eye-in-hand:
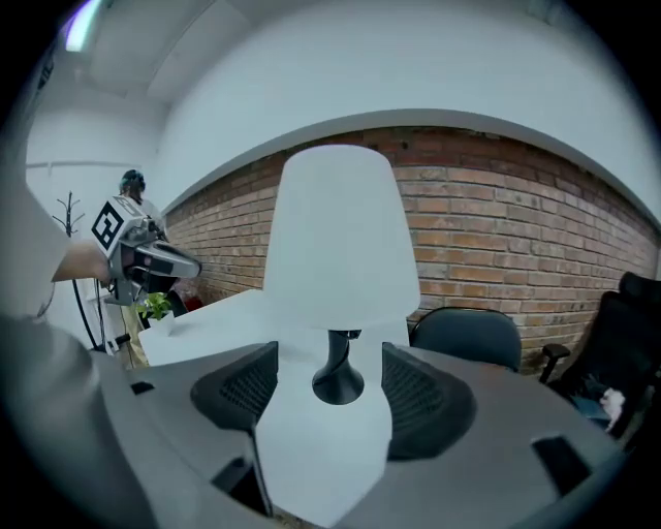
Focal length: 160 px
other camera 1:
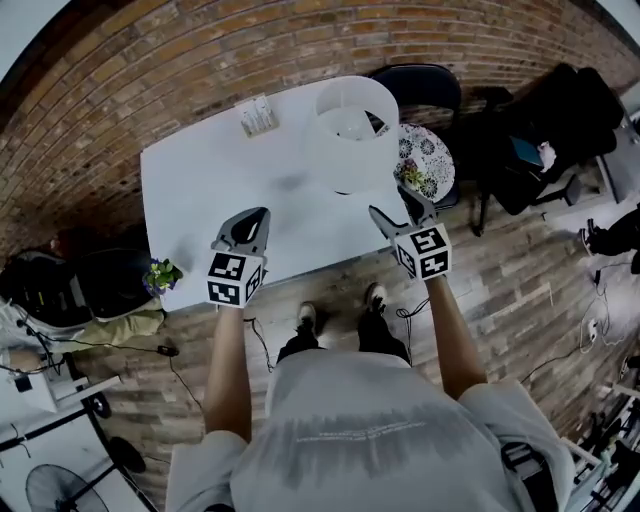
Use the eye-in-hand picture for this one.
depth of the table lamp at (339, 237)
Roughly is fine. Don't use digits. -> Thirteen centimetres
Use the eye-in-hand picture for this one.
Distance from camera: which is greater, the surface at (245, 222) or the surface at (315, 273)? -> The surface at (245, 222)
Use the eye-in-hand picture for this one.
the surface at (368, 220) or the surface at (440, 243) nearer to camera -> The surface at (368, 220)
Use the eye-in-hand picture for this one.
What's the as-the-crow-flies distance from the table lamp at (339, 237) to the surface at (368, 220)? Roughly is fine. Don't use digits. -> Three centimetres
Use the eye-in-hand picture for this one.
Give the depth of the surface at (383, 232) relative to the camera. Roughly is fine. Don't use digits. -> Fourteen centimetres
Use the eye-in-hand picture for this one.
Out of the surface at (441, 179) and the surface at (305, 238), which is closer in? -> The surface at (305, 238)
